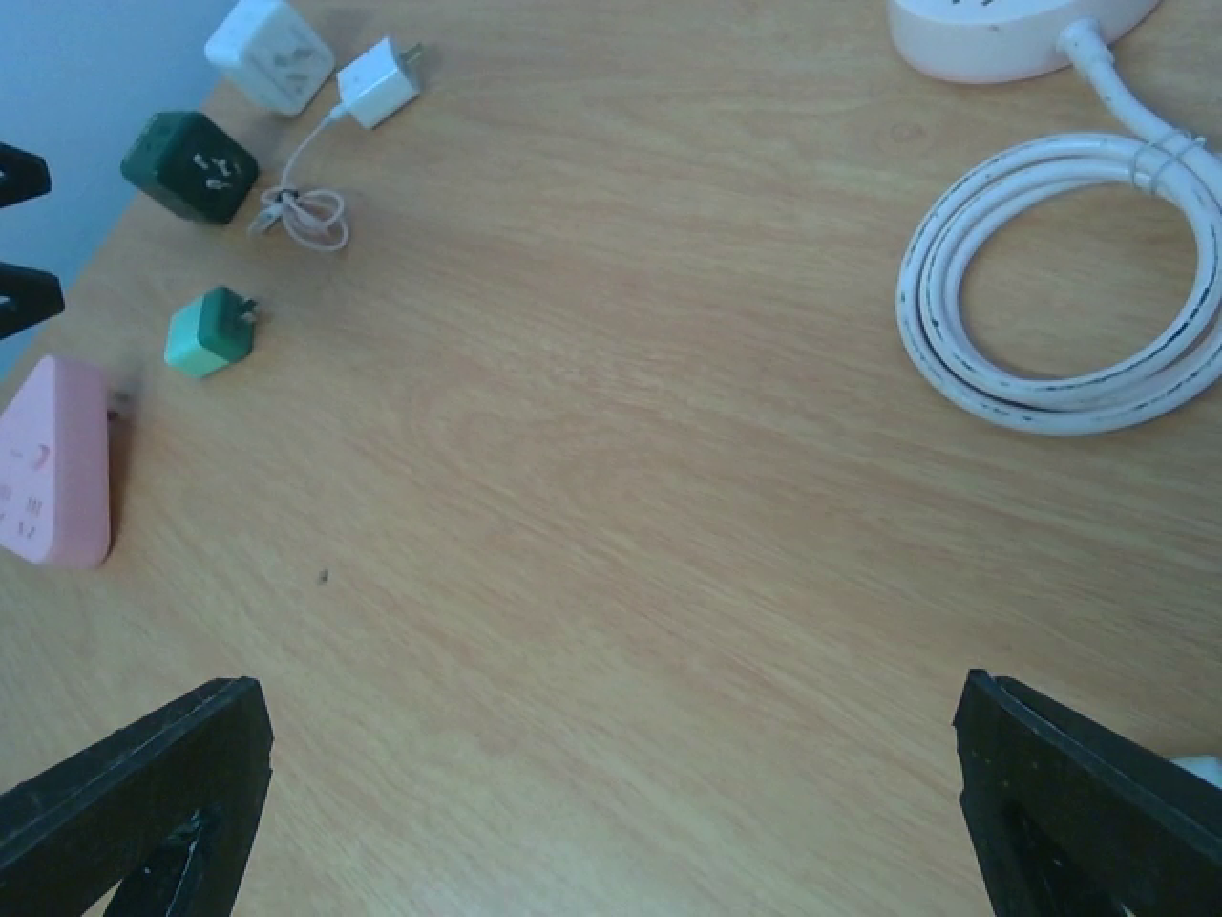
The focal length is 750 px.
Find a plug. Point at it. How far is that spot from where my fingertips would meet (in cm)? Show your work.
Where the fingertips would meet: pixel (610, 719), depth ≈ 9.5 cm
Plug: pixel (379, 81), depth ≈ 46.1 cm
Forward = object depth − fingertip depth = 46.1 − 9.5 = 36.6 cm
Right of the fingertips ≈ -14.1 cm
Down from the fingertips ≈ -26.4 cm
Distance = √(forward² + right² + down²) = √(36.6² + (-14.1)² + (-26.4)²) = 47.3 cm
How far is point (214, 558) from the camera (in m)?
0.387
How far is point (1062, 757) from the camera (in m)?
0.072
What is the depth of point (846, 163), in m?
0.306
